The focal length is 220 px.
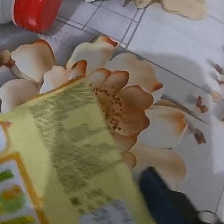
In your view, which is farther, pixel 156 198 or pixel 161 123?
pixel 161 123

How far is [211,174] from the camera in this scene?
0.14 m

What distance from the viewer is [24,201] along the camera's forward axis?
0.333ft

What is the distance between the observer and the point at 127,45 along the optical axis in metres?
0.17

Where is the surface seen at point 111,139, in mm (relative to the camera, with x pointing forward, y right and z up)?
(127, 0, -16)

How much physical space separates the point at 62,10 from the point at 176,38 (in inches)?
3.94

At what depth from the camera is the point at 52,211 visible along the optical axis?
10.3 centimetres

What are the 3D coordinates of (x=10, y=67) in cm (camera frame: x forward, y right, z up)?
(13.8, -6.8, 3.1)

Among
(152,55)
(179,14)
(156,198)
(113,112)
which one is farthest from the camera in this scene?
(179,14)

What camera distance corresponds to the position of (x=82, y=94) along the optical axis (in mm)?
137

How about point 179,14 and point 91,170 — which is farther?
point 179,14

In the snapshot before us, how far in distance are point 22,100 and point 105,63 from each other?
0.206 ft

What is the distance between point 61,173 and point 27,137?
0.03 meters

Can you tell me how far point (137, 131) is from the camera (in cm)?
13.9

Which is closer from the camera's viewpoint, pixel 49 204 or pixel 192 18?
pixel 49 204

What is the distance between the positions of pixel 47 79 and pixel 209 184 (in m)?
0.13

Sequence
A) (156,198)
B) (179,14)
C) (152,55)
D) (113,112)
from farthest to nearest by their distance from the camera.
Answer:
(179,14) > (152,55) > (113,112) > (156,198)

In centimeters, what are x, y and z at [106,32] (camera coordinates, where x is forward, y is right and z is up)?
(16.9, -0.2, 6.3)

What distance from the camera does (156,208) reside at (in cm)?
9.7

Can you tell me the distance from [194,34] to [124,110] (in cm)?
11.5

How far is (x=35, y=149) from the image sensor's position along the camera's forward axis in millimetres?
115

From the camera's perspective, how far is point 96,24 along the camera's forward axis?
171mm

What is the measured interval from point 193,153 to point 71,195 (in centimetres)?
8.5
